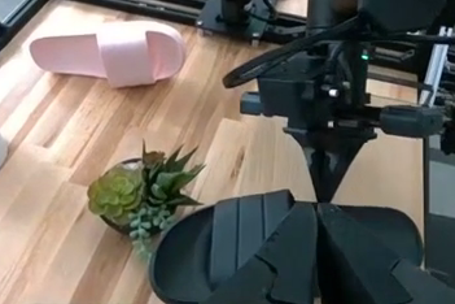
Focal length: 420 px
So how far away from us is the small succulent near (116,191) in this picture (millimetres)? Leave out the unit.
499
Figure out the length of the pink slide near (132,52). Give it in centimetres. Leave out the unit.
25.0
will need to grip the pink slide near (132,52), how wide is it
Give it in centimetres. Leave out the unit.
9.5
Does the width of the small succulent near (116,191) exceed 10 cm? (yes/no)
No.
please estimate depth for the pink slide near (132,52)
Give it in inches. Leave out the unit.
25.2
